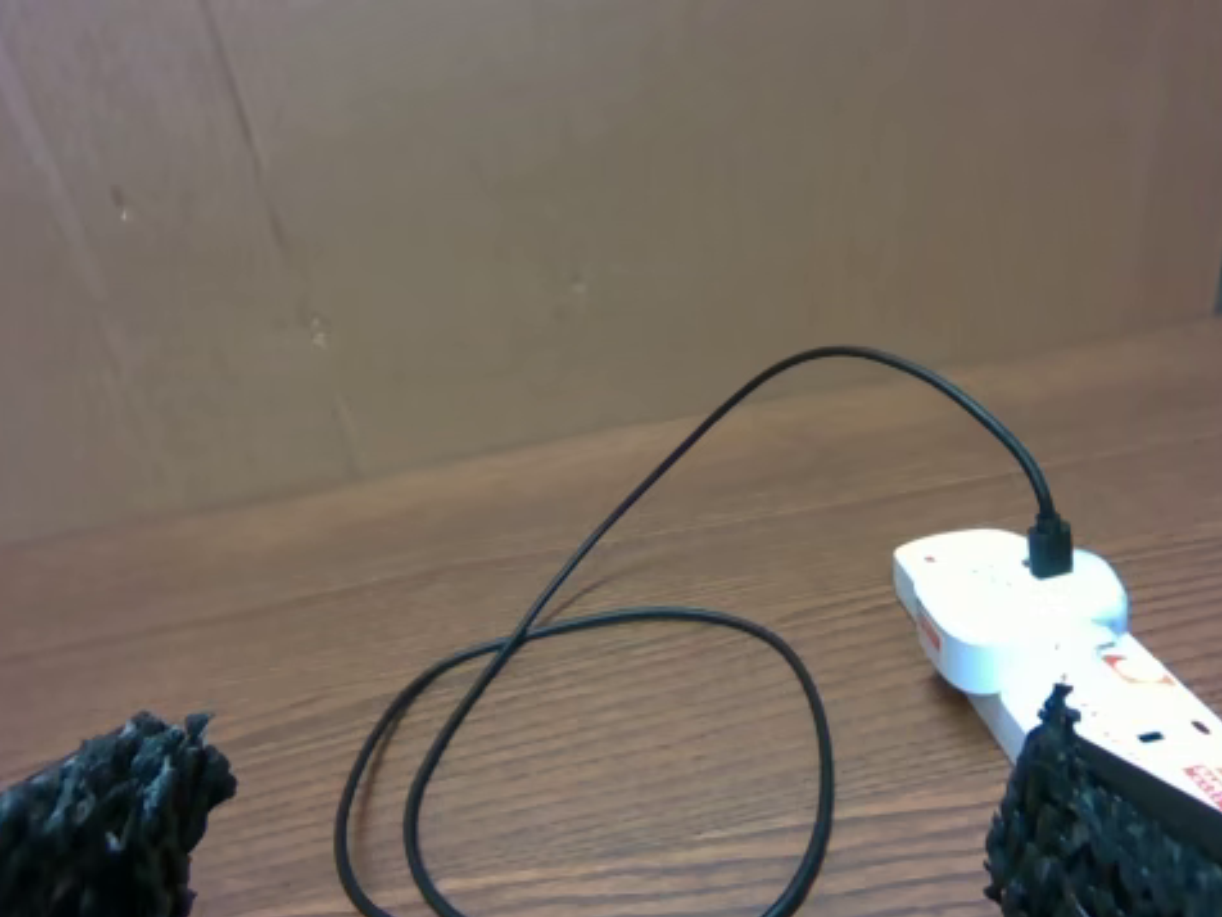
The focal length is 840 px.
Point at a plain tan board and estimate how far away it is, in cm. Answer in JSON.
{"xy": [614, 193], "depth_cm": 57.2}
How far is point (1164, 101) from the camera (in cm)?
56.6
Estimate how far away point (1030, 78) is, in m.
0.56
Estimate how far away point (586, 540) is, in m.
0.50
